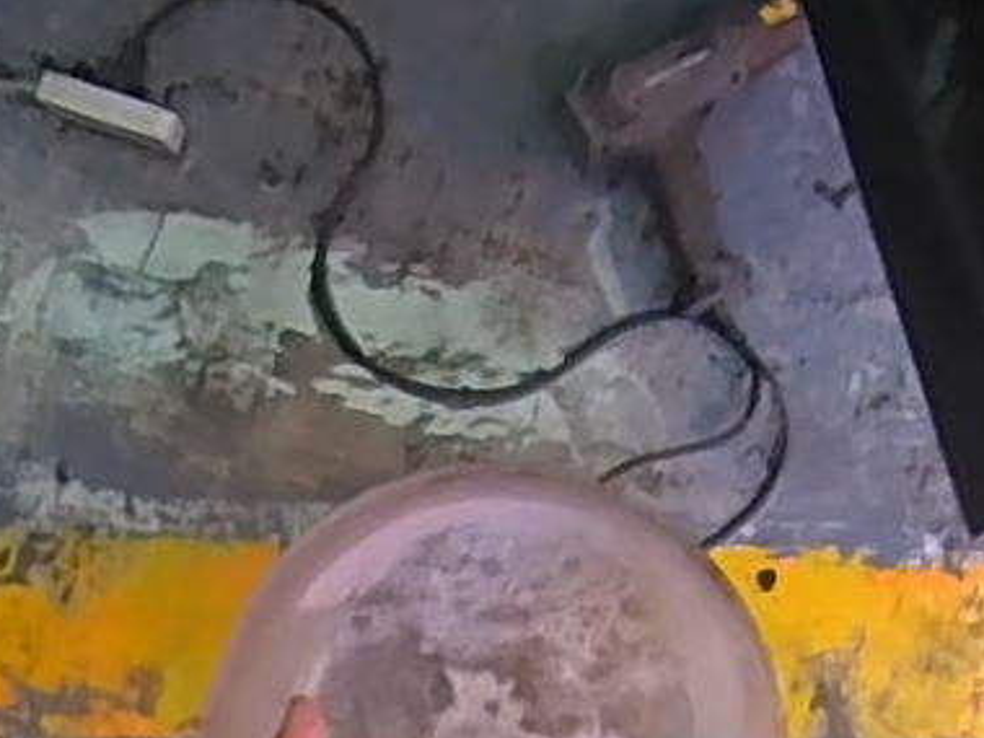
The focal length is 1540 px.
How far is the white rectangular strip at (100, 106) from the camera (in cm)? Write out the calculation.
Edges: (36, 85), (185, 136)
Physical size ≈ 11.9 cm
Size in pixels = √((185 - 36)² + (136 - 85)²) = 157 px
Depth = focal length × physical size / size in pixels = 1540 × 11.9 / 157 = 116.7 cm
